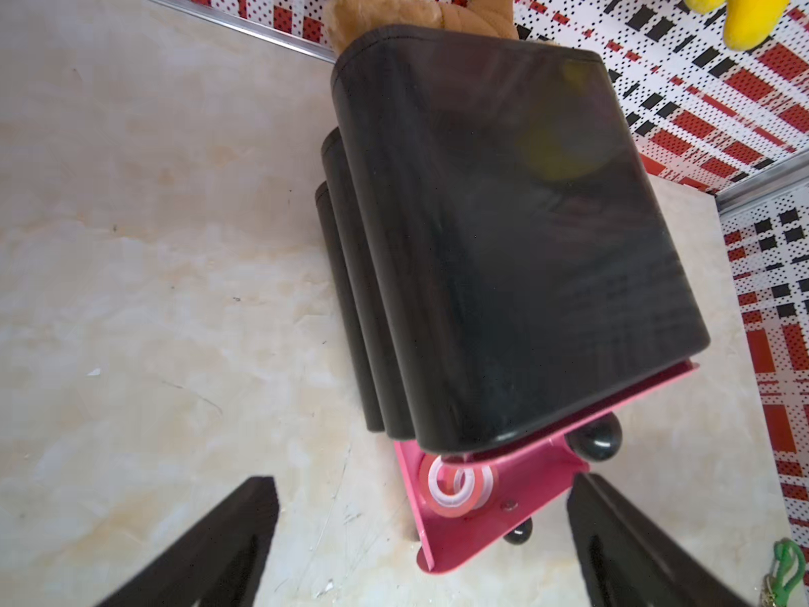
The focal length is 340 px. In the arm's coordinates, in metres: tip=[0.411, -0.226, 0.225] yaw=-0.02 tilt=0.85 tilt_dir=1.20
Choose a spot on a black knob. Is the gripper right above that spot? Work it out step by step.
Black knob: pixel (593, 441)
Spot straight below the gripper: (324, 443)
Gap right in the image: about 0.121 m
Gap up in the image: about 0.006 m
Image right, in the arm's axes = (cos(yaw), sin(yaw)) = (cos(-0.02), sin(-0.02)) = (1.000, -0.020)
Image up, in the arm's axes = (-sin(yaw), cos(yaw)) = (0.020, 1.000)
Move = gap right * image right + gap up * image up = 0.121 * (1.000, -0.020) + 0.006 * (0.020, 1.000) = (0.121, 0.004) m
Goal = tip + move = (0.411, -0.226) + (0.121, 0.004) = (0.532, -0.222) m
Distance to move = sqrt(0.121^2 + 0.004^2) = 0.121 m
Lined up (within 0.02 m)? 0.121 >= 0.02, so no
